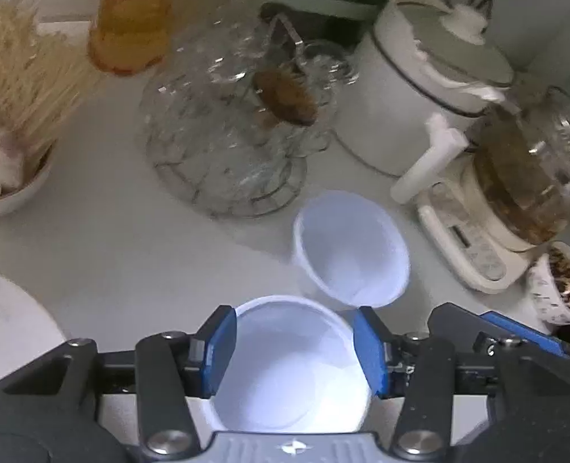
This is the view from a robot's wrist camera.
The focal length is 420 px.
### What's the length of the vector from the surface at (148,217) to the surface at (384,143), in millimetres? Tell me briefly.
Around 279 mm, point to point.

### From where this photo was taken, how far away is the surface at (162,15), in millimetres? Tell me briefly.
I'd estimate 414 mm.

### Does the surface at (267,412) lie farther from the camera than the surface at (384,143)? True or false?
false

### Please compare the surface at (451,54) and the surface at (9,117) and say which is nearer to the camera. Tell me briefly.
Should be the surface at (9,117).

### What depth would a depth sensor at the camera report for the surface at (80,232), in millimetres? Tell me briefly.
Around 336 mm.

### Compute the depth of the surface at (148,217) in camera coordinates. [millimetres] Tell me briefly.
Close to 371 mm.

### Distance from the surface at (80,232) to the surface at (9,117), in millimetres? Tell me briefly.
Roughly 117 mm in a straight line.

